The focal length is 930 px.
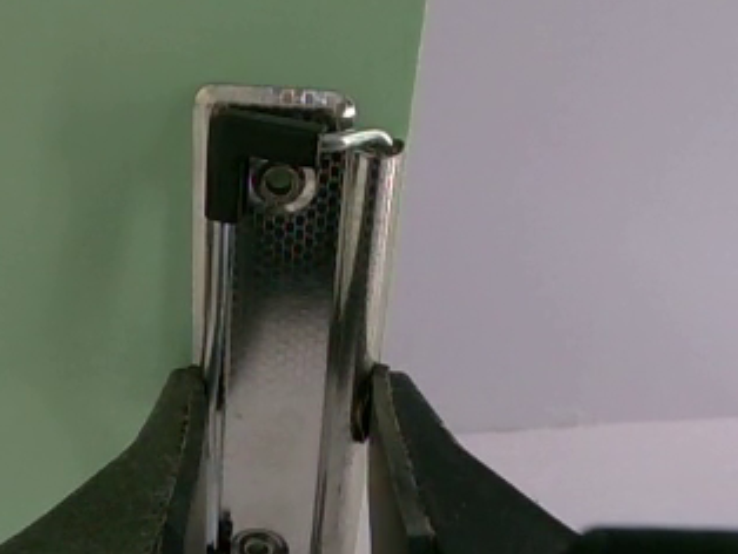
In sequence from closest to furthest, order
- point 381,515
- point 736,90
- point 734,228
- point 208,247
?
1. point 381,515
2. point 208,247
3. point 736,90
4. point 734,228

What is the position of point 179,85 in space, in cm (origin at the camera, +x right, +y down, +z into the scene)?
(-2.7, -2.7, 13.0)

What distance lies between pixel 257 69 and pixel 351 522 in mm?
76

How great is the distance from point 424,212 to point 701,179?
14.7 centimetres

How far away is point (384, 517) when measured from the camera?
104 millimetres

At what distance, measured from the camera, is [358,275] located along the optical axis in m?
0.135

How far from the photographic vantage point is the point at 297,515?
0.501 feet

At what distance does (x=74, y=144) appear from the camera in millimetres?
134

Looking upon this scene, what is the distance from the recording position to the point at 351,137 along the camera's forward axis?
0.127 metres

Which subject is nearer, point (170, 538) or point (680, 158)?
point (170, 538)

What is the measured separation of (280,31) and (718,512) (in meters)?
0.457

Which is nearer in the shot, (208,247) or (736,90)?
(208,247)

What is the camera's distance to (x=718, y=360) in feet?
1.843

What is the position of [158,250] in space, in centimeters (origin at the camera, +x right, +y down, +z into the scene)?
(-3.3, -0.4, 14.2)

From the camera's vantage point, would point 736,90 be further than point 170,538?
Yes

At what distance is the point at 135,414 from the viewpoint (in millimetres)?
155

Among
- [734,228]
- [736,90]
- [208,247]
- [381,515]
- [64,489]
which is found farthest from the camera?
[734,228]

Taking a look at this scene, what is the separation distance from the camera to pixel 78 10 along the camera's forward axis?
0.125 metres

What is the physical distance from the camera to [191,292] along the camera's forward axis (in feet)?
0.475

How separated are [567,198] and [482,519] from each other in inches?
16.47

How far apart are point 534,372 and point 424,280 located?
3.65 inches

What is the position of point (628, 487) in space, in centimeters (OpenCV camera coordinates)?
(14.2, 11.5, 52.4)

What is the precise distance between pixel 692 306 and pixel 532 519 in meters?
0.482
